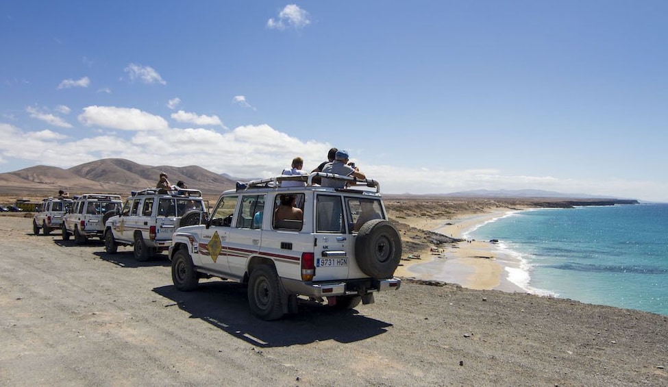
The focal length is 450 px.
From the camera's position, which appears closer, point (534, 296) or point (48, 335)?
point (48, 335)

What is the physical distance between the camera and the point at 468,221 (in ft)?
231

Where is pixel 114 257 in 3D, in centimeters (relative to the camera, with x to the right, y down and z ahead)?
(-742, 217, 1523)

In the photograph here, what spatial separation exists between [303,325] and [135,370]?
279 cm

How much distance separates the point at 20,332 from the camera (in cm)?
672

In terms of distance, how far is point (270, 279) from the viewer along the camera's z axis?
7.41m

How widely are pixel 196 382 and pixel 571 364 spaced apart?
482 cm

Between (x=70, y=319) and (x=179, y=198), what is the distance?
22.0 ft

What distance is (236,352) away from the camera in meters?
6.07

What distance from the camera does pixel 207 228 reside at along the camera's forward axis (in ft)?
30.5

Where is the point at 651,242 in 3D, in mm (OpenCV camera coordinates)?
(34409, 5351, 48969)

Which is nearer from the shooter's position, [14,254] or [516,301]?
[516,301]

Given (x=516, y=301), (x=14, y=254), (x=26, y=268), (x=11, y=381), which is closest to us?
(x=11, y=381)

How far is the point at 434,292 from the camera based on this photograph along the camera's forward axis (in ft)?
35.0

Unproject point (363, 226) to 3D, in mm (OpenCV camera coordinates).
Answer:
(475, 530, 7281)

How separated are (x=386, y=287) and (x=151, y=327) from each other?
3.77 metres

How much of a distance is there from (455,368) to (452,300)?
426cm

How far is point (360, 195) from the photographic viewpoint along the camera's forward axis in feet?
25.5

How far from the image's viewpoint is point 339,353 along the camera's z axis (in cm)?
616

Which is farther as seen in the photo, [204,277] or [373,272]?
[204,277]

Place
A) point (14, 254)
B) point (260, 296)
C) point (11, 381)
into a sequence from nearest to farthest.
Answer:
point (11, 381) → point (260, 296) → point (14, 254)

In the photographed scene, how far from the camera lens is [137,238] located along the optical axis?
47.2ft

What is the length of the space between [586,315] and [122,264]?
12.4 meters
